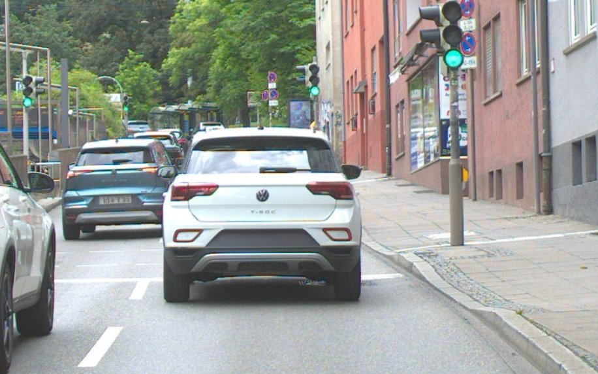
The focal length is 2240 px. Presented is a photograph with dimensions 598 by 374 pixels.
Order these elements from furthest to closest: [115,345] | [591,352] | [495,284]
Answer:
1. [495,284]
2. [115,345]
3. [591,352]

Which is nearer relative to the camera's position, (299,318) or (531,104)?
(299,318)

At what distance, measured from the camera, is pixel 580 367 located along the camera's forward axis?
1340 centimetres

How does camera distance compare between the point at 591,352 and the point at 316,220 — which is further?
the point at 316,220

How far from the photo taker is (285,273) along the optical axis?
1890cm

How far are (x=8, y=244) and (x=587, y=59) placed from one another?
61.1 feet

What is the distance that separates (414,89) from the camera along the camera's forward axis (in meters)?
57.5

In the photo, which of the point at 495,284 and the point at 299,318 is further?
the point at 495,284

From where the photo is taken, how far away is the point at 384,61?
68763 millimetres

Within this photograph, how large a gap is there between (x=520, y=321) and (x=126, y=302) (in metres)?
5.05

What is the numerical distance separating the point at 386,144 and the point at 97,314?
156 feet

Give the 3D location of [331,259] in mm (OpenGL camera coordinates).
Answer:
(274, -600, -18760)

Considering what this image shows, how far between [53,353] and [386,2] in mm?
50827

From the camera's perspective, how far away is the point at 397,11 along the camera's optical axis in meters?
62.5

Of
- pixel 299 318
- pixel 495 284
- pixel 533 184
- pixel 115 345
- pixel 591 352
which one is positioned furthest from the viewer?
pixel 533 184

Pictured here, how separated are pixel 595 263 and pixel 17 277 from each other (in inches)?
406

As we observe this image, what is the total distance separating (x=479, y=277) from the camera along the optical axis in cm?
2217

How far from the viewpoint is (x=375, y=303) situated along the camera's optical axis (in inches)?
762

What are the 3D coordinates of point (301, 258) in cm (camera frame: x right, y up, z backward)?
(2, -60, -1873)

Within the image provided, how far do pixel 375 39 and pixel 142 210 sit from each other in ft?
124

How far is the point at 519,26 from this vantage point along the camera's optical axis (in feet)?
124

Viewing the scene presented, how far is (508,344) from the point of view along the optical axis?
16.3 m

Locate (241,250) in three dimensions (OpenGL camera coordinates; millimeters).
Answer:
(-482, -524, -18788)
